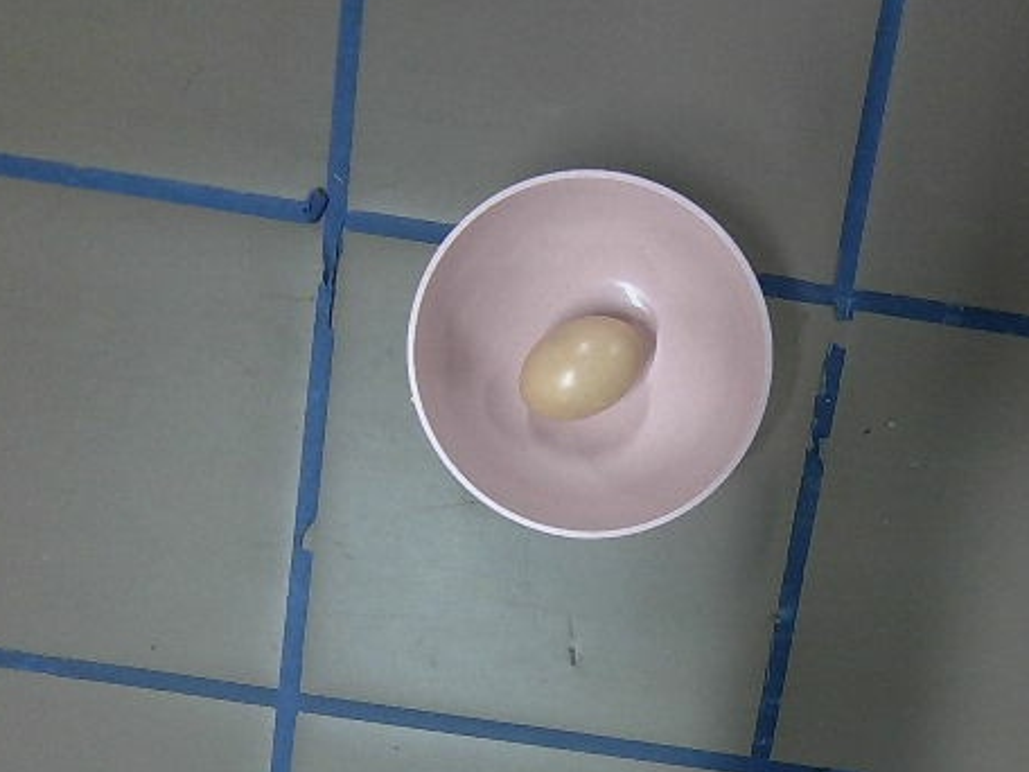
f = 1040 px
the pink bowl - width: 15.0 cm
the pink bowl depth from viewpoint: 46.5 cm
